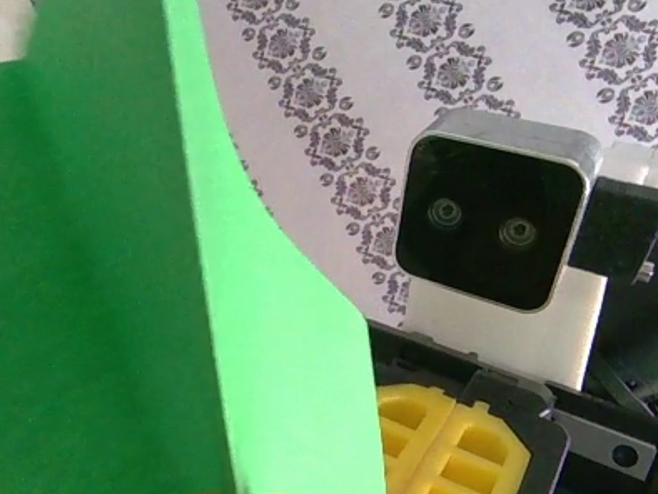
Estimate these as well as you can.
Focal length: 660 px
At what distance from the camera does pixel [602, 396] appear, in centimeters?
23.7
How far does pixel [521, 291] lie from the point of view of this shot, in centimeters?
17.3
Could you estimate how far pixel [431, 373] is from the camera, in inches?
7.2
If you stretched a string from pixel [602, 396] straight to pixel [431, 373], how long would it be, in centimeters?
8.7
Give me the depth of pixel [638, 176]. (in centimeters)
16.5
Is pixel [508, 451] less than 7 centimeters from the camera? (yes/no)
No.
